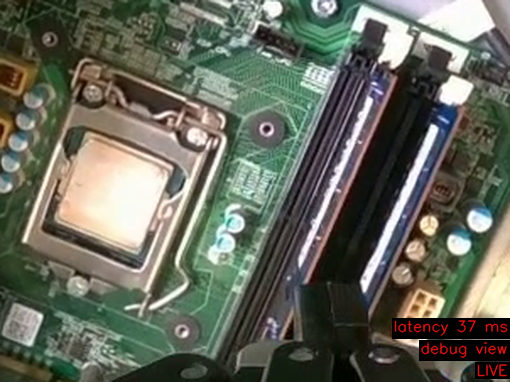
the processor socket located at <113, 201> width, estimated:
50mm
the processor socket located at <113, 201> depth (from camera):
214mm
